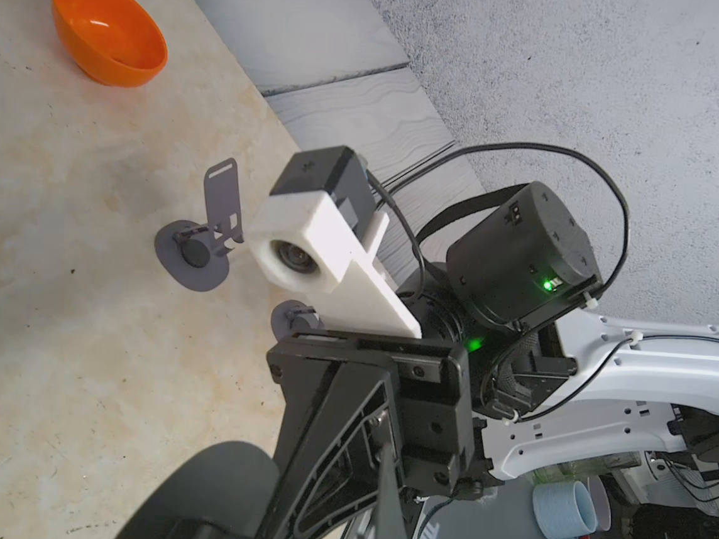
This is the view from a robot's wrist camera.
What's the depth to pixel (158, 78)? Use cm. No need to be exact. 59 cm
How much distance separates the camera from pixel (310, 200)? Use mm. 149 mm
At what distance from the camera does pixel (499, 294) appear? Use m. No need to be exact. 0.21 m
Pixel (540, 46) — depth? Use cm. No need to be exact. 59 cm
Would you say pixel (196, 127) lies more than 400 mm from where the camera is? yes
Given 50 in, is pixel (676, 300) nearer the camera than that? yes
